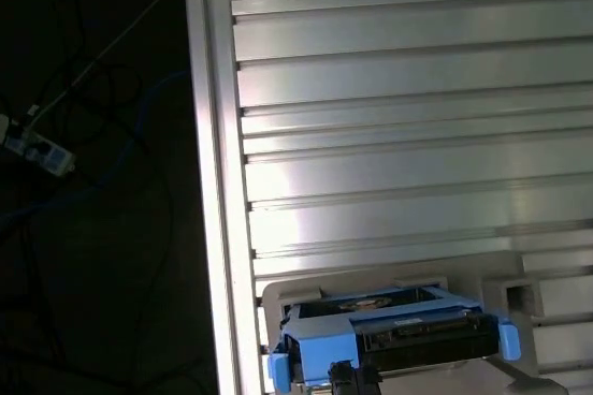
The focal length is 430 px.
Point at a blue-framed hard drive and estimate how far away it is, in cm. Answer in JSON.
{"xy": [389, 330], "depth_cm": 19.7}
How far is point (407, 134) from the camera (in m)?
0.354
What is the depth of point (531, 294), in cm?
31.3
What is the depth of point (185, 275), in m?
1.157
